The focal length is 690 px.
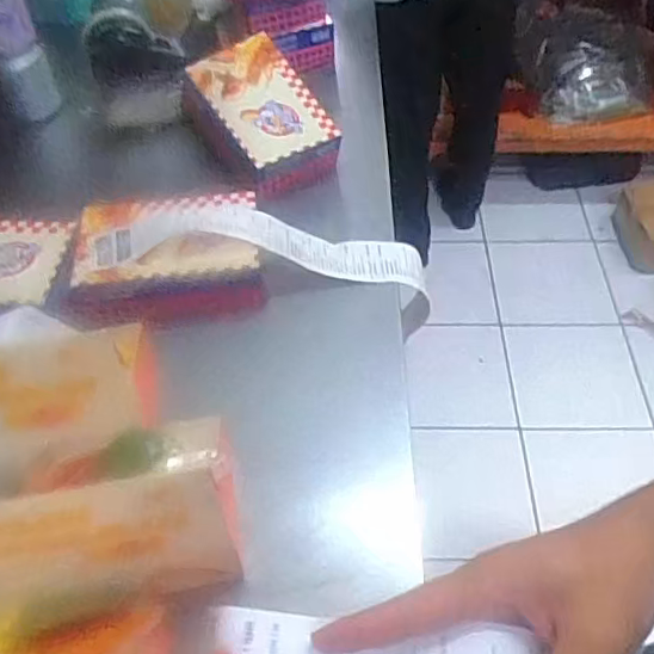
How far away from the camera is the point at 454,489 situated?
148.9cm

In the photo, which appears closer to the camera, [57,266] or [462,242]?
[57,266]

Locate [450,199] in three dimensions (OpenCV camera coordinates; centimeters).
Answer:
(32.4, -33.3, 180.9)

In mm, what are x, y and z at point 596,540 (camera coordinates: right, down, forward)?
(119, 94, 304)

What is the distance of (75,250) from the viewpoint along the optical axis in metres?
0.624

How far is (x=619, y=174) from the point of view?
1.848 metres

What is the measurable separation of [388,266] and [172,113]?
308 millimetres

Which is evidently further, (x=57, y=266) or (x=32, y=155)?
(x=32, y=155)

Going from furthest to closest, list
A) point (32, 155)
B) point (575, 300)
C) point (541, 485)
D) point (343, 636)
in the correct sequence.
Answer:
1. point (575, 300)
2. point (541, 485)
3. point (32, 155)
4. point (343, 636)

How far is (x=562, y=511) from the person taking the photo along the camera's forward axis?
1477 mm

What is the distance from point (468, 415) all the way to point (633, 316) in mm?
533

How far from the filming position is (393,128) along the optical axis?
1.651 m

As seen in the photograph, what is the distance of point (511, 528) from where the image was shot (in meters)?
1.479

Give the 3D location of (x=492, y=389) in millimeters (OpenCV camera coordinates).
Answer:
(377, 143, 1573)

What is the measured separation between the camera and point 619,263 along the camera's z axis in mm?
1801

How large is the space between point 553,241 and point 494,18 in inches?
23.45

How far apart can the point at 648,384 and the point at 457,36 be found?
888mm

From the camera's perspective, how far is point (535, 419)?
1.512 m

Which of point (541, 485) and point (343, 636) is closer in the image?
point (343, 636)

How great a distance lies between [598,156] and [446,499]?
1.017 m

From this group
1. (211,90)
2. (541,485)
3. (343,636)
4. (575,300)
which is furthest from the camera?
(575,300)

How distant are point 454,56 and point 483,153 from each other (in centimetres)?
30.0

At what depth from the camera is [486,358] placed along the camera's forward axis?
1644 millimetres
